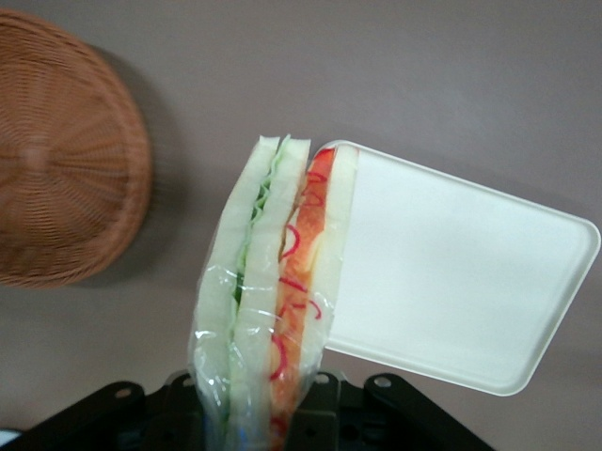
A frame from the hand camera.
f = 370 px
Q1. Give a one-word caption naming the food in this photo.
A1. Sandwich

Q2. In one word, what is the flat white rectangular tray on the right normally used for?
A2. Serving

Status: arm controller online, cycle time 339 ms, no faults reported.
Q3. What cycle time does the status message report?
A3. 339 ms

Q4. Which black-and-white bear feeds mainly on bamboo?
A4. The giant panda

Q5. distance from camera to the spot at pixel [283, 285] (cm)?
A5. 11.7

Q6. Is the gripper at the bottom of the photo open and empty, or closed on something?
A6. The gripper is closed on something.

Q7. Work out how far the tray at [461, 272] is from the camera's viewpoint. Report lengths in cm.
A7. 47.5

